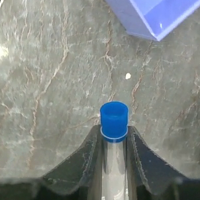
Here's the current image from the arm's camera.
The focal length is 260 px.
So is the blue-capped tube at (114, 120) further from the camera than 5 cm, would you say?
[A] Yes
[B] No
A

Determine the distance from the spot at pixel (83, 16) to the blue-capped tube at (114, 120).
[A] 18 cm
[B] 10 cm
A

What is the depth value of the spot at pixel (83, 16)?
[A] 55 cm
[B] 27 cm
B

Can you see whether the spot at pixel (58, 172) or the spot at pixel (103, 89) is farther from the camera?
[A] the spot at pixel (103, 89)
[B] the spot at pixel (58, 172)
A

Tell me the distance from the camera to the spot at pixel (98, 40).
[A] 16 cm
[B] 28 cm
B

